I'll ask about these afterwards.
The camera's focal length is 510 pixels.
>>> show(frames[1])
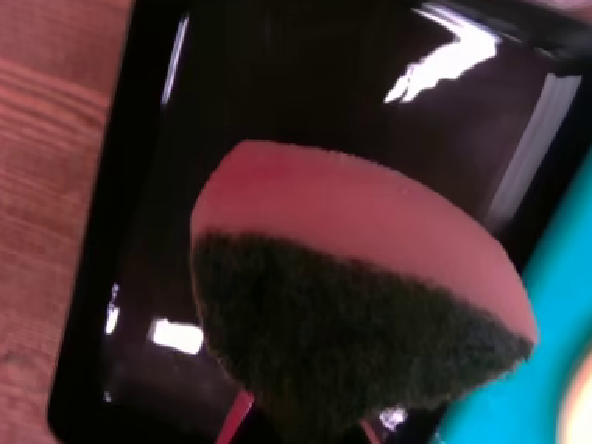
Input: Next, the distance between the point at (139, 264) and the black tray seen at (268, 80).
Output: 11.5 cm.
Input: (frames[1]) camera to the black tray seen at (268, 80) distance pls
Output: 23.1 cm.
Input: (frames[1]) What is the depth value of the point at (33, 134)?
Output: 25.1 cm.
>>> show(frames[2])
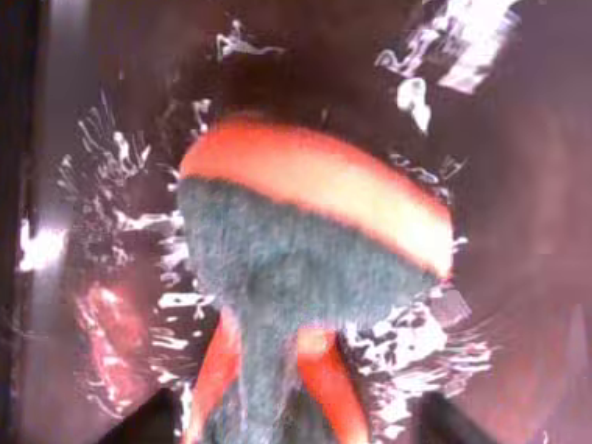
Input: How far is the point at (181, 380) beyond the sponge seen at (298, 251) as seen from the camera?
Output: 5.3 cm.
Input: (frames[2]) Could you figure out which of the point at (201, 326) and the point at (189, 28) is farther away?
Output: The point at (201, 326).
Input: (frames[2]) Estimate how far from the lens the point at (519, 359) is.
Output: 12.7 cm.
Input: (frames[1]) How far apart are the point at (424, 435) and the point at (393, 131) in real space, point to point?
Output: 16.1 cm.
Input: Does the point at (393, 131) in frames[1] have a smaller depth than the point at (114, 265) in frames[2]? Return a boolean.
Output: False
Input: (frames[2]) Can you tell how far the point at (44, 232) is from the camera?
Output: 12.6 cm.
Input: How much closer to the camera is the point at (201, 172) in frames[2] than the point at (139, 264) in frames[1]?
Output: 17.8 cm.
